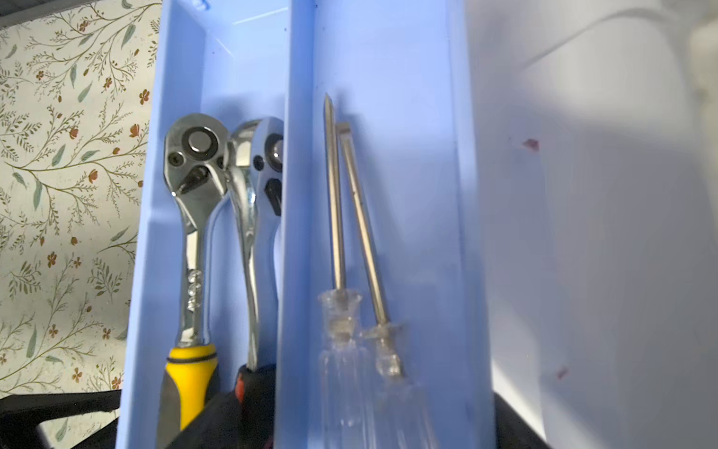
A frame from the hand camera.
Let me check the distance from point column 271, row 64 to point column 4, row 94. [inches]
23.1 inches.
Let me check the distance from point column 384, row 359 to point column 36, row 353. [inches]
18.3 inches.
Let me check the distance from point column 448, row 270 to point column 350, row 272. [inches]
1.4 inches.
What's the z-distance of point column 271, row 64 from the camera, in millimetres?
146 millimetres.
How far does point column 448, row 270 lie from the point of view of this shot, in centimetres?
11.0 centimetres.
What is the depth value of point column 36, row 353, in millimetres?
359 millimetres.
